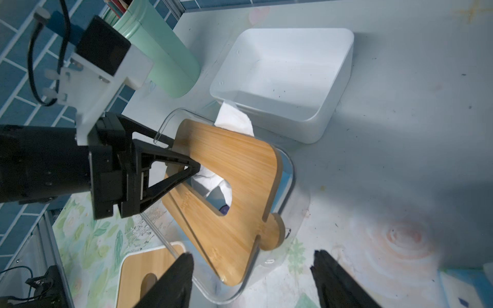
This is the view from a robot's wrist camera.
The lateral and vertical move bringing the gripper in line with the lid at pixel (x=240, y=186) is 0.3 in left and 0.2 in up.
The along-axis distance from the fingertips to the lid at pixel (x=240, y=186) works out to 2.2 in.
